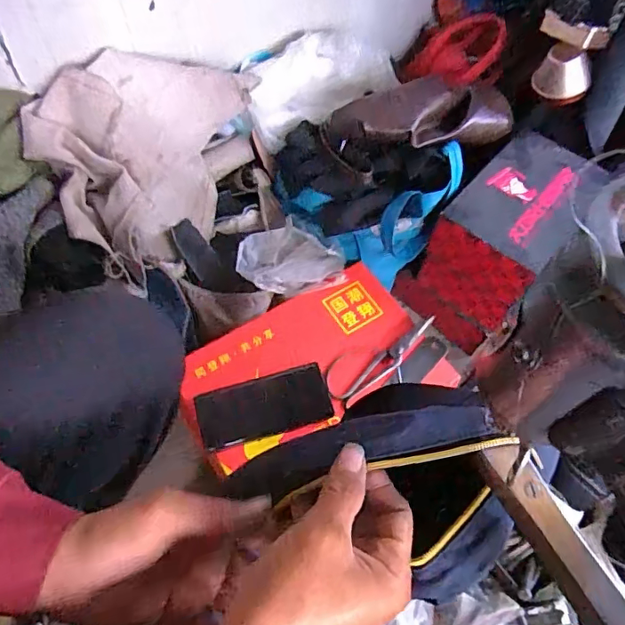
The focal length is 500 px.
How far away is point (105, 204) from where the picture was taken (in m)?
0.543

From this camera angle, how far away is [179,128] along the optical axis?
0.624m

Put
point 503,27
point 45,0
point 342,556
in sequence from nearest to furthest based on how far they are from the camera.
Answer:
point 342,556 < point 45,0 < point 503,27

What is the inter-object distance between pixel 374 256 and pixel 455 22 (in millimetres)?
389

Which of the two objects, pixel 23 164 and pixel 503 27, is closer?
pixel 23 164

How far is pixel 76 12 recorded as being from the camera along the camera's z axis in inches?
21.13

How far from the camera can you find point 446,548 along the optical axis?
0.287m

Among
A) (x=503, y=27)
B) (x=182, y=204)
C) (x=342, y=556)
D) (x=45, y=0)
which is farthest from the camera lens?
(x=503, y=27)

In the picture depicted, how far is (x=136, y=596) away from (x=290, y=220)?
18.70 inches

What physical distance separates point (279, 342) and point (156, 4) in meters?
0.420

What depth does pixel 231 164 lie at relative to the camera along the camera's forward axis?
715 millimetres

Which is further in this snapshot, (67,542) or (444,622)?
(444,622)

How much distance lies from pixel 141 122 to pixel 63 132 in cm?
9.1

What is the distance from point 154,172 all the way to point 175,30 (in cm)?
17.4

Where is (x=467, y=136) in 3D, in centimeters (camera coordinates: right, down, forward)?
(19.3, -22.0, 63.8)

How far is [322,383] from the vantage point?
611mm

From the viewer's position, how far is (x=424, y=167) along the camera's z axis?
0.610 metres

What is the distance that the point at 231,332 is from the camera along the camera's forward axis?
24.75 inches

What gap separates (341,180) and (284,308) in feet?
0.586

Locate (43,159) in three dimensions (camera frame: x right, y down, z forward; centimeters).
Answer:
(-28.9, -16.4, 53.7)

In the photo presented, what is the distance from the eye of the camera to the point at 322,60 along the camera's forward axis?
692 millimetres

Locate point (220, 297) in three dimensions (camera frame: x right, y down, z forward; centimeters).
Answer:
(-12.0, -2.0, 65.4)
